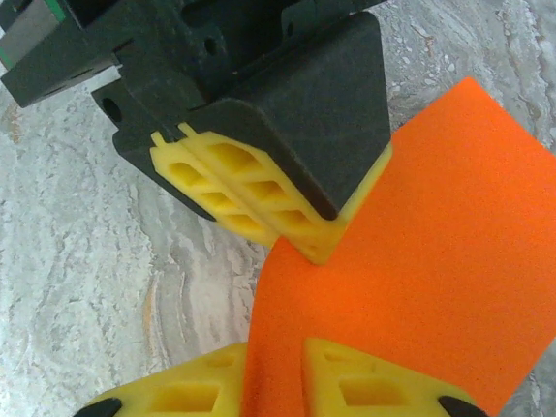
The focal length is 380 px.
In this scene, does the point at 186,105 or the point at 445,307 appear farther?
the point at 445,307

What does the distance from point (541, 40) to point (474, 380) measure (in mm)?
187

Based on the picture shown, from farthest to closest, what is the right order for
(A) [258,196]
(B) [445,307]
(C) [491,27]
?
(C) [491,27], (B) [445,307], (A) [258,196]

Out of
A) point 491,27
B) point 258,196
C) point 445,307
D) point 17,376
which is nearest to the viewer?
point 258,196

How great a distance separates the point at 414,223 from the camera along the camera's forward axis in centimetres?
15.1

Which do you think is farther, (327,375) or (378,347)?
(378,347)

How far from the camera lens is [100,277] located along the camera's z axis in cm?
13.1

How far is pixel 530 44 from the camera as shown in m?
0.205

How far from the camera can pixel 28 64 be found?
0.283 ft

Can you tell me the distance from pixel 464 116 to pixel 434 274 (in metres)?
0.079

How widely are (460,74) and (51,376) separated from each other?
8.49 inches

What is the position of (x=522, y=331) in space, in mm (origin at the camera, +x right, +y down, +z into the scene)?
(94, 47, 143)

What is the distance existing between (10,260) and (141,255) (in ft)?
0.143

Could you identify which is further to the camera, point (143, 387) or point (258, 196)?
point (258, 196)

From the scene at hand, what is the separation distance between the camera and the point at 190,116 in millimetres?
73

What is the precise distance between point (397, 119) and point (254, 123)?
12.4 cm

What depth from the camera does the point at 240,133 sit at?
7.2 cm

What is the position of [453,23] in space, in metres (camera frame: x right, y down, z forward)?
(0.094, -0.099, 0.202)

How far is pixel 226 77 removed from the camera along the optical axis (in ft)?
0.220

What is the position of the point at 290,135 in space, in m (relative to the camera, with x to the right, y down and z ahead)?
(0.002, -0.014, 0.071)

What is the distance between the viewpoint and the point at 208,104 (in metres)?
0.068

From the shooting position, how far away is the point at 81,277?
130 millimetres

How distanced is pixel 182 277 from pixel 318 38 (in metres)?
0.091
